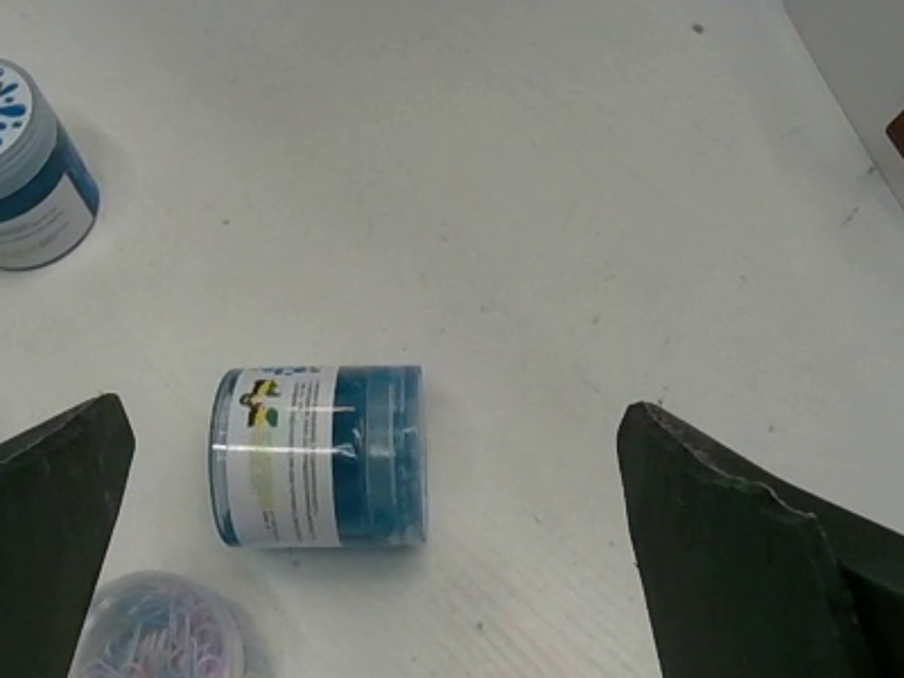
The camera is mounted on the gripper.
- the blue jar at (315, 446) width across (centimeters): 7.0
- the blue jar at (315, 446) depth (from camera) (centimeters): 29.0
